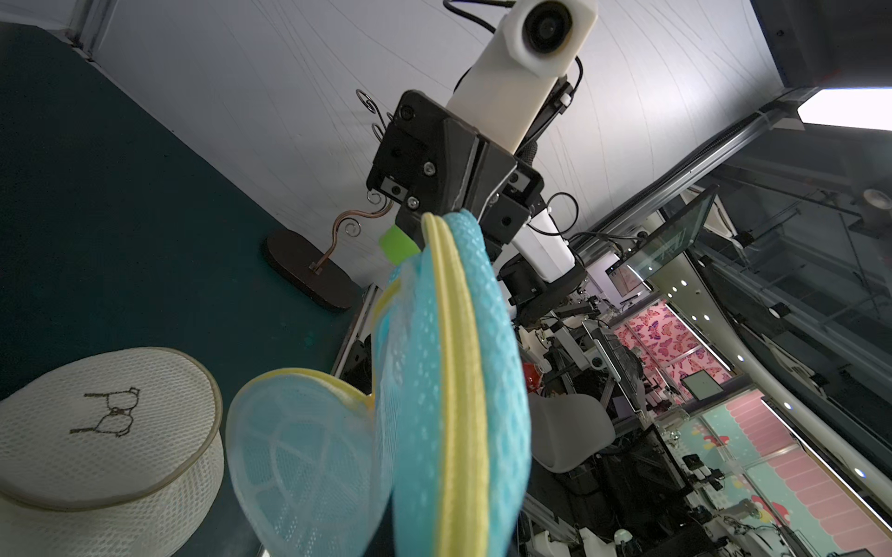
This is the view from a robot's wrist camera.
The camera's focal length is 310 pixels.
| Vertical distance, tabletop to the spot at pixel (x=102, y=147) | 0.00 meters |
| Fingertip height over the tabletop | 0.36 meters |
